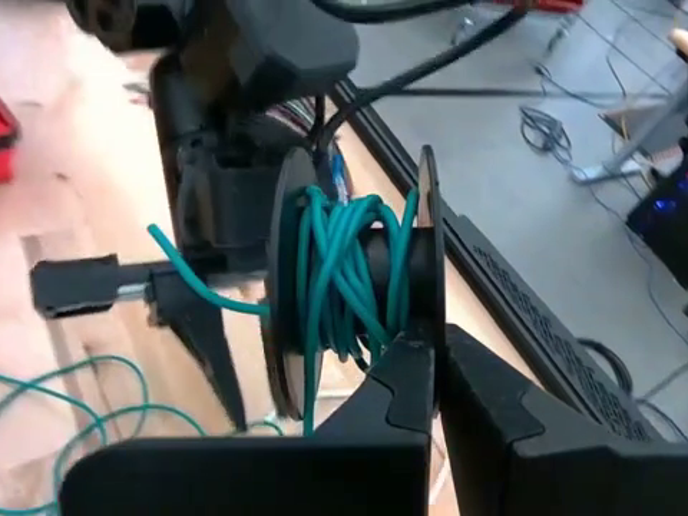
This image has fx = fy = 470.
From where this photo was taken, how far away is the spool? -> It's 11.5 cm away.
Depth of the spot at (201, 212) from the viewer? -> 21.8 cm or so.
